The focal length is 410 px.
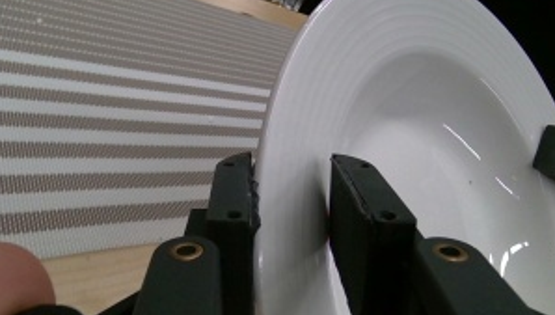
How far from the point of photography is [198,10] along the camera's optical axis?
17.60 inches

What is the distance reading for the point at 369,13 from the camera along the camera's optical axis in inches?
5.34

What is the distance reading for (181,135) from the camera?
0.283 m

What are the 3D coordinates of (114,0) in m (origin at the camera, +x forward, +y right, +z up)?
(0.360, -0.147, 0.141)

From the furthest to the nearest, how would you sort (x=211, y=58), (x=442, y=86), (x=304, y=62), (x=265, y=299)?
(x=211, y=58) > (x=442, y=86) > (x=304, y=62) > (x=265, y=299)

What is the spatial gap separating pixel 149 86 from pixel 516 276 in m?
0.260

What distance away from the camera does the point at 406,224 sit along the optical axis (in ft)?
0.238

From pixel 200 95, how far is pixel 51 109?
4.83 inches

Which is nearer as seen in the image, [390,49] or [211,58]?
[390,49]

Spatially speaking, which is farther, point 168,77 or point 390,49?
point 168,77

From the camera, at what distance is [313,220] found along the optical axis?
0.318 ft

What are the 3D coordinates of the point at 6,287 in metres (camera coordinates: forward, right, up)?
(0.060, -0.042, -0.020)

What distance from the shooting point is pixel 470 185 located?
19.2 centimetres

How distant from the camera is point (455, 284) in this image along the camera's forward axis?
62 millimetres

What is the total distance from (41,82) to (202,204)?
12.5cm

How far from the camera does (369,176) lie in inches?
3.50

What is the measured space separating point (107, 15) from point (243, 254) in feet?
1.064

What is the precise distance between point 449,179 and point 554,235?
0.060 meters

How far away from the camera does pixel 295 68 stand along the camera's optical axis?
10.0 cm

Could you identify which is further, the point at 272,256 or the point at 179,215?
the point at 179,215

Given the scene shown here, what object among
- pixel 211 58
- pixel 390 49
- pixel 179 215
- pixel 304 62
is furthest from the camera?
pixel 211 58

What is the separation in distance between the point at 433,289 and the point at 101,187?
19.4 centimetres

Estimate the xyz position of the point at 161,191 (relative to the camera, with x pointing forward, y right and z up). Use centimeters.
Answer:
(23.8, -7.0, -2.0)
